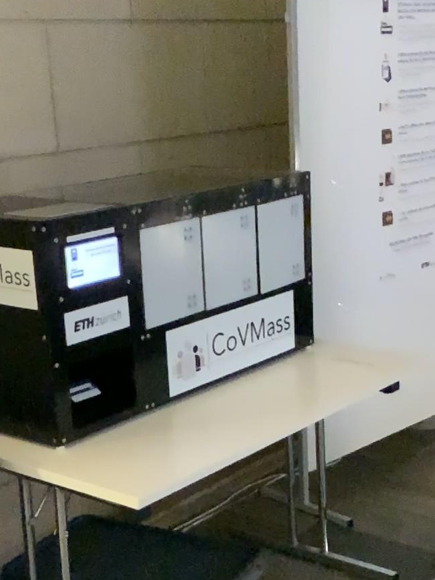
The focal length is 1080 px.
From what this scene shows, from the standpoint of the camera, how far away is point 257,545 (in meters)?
3.42

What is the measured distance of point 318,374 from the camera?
2917mm

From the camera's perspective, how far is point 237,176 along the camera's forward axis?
3951 millimetres

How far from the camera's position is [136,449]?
2.39 m

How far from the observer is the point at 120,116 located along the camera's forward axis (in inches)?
145

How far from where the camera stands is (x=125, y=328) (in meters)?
2.55

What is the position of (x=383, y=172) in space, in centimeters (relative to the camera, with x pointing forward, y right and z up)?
(375, 58, 41)

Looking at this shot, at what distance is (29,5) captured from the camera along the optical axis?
10.9ft

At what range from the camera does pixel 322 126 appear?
3546 mm

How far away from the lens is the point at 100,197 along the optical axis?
344cm
